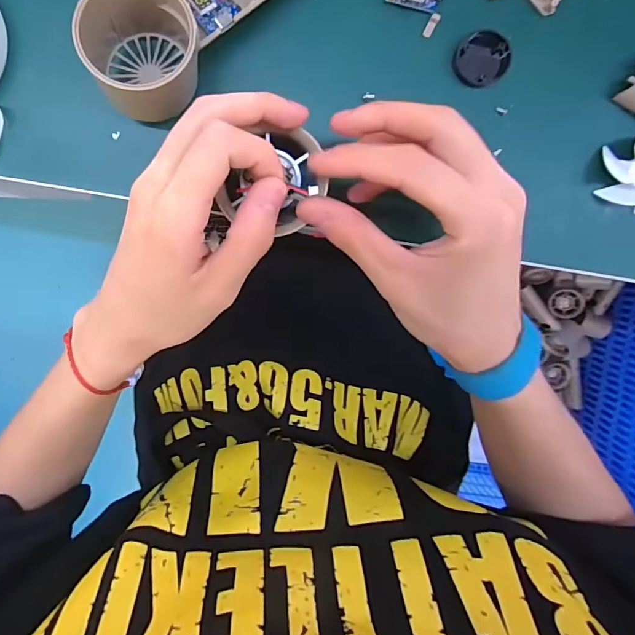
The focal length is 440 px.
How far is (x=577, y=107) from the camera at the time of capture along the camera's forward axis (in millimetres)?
264

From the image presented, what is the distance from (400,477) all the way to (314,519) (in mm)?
59

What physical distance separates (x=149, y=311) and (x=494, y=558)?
205 millimetres

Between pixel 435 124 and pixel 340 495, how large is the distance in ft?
0.684

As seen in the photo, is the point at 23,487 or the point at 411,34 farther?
the point at 23,487

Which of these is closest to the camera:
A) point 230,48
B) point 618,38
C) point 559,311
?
point 230,48

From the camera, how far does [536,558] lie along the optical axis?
254 millimetres

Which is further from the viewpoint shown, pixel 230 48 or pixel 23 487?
pixel 23 487

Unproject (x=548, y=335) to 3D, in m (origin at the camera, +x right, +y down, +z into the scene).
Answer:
(0.437, 0.021, 0.948)

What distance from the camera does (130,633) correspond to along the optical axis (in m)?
0.208

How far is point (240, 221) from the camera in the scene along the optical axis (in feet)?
0.626

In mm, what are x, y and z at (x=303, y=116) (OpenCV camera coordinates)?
(-7, -96, 196)

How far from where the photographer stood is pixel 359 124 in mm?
195

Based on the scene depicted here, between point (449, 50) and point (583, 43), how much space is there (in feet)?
0.253

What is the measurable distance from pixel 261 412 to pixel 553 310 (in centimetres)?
74.2

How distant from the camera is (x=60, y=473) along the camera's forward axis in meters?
0.297

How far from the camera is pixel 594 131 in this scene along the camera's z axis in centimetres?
26.7

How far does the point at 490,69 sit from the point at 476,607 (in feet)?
0.896

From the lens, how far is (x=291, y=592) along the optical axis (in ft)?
0.757

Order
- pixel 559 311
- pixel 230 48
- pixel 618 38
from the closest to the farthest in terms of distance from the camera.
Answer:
1. pixel 230 48
2. pixel 618 38
3. pixel 559 311

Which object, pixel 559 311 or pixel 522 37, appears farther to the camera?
pixel 559 311

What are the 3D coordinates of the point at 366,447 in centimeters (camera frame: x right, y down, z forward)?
(3.4, 9.8, 38.0)

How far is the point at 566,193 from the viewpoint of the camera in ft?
0.927
